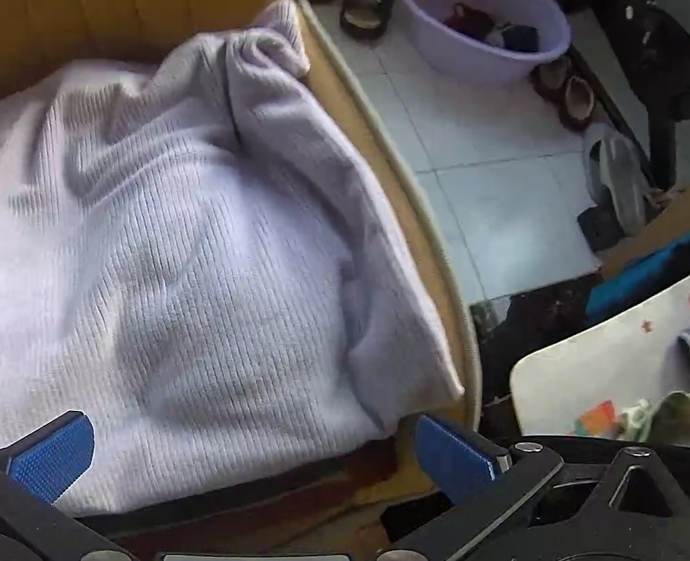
The distance from the camera to the point at 617,68 is 112.6 centimeters.
The point at 570,204 and the point at 11,165 sit about 108.3 centimeters from each other.
The camera is separated from the point at 570,204 by 106.3 centimeters.
The depth at the point at 664,415 is 30.2 centimeters.
The camera sees the point at 569,120 at a depth of 114.2 centimeters.
The point at 100,177 sits 26.7 centimeters from the camera.
Behind the point at 11,165, at a greater camera distance, sits the point at 392,88, by 84.7 centimeters.
